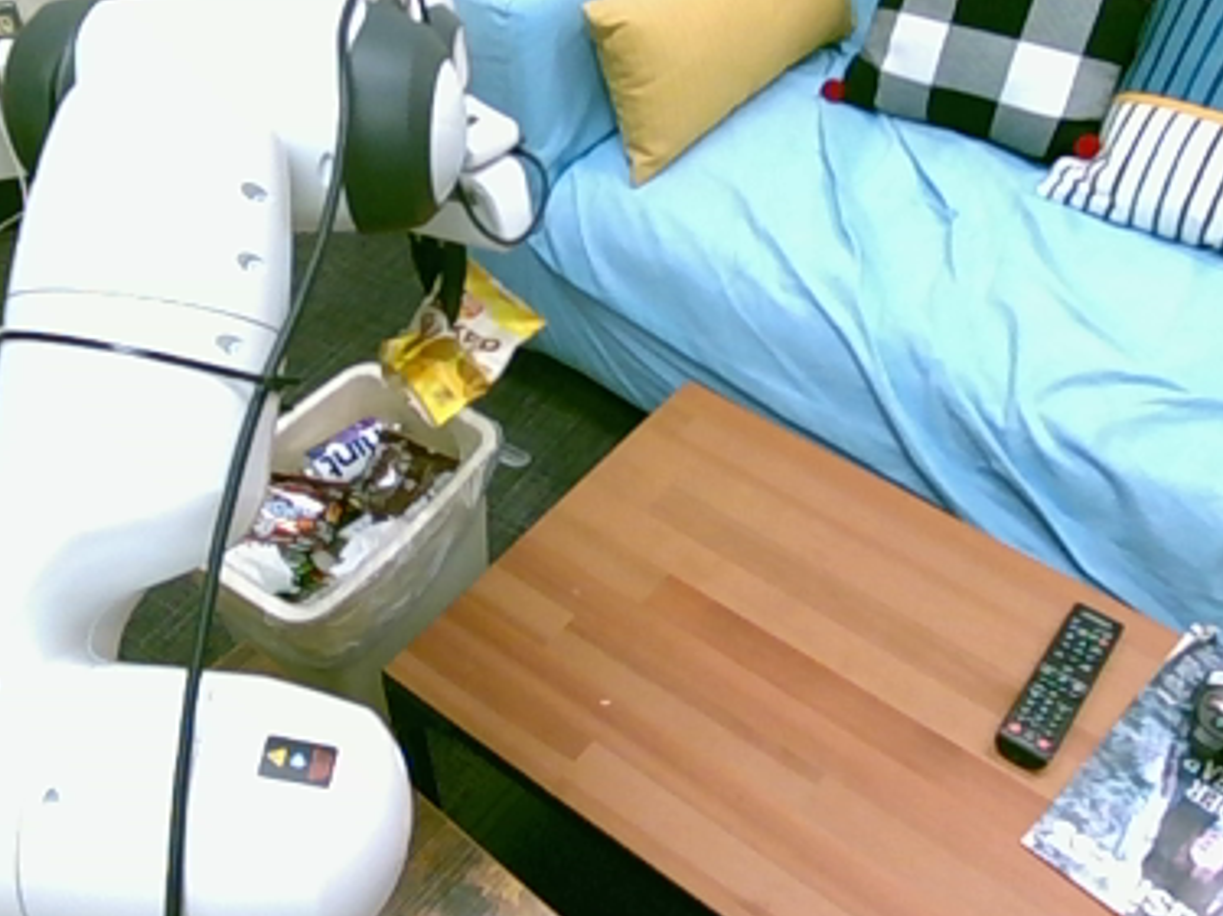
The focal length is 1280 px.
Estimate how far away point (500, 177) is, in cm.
107.4
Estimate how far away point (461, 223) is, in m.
1.115
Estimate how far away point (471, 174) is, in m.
1.066
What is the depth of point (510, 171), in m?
1.083
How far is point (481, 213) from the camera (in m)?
1.095
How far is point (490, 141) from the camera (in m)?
1.062
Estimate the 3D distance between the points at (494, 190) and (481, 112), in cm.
7.5
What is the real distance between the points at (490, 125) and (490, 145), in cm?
2.4
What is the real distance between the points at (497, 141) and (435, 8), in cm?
13.4
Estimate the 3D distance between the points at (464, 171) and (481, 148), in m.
0.026
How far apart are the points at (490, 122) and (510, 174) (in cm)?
4.7
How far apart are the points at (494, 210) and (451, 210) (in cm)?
5.5
